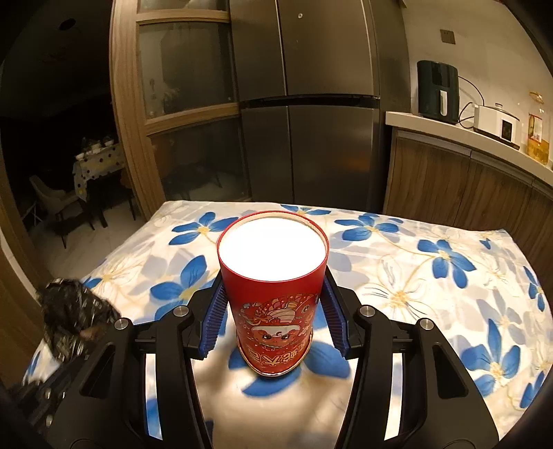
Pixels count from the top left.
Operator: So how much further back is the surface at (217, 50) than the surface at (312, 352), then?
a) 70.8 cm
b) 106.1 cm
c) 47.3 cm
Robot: a) 70.8 cm
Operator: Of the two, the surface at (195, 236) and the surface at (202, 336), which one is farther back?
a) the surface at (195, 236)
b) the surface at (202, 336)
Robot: a) the surface at (195, 236)
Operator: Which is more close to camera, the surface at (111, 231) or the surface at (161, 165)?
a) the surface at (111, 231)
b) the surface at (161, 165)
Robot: b) the surface at (161, 165)
